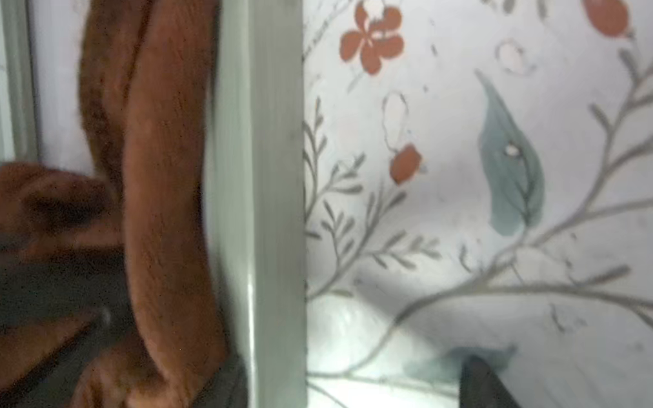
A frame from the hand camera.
### From where this photo was taken, how far away is point (151, 213) (cm)? Digits only.
10.2

### Does point (470, 369) sit beyond the 19 cm mark from the camera? Yes or no?
no

### Taking depth into account, what's the distance between point (151, 213) and point (297, 283) (cm)? Digits only.
4.2

### How far does point (415, 314) lie from the point of view of this shot (cm)? Digits only.
10.9

### For this image, determine the depth of point (408, 88). Give it in cm. Digits only.
9.7

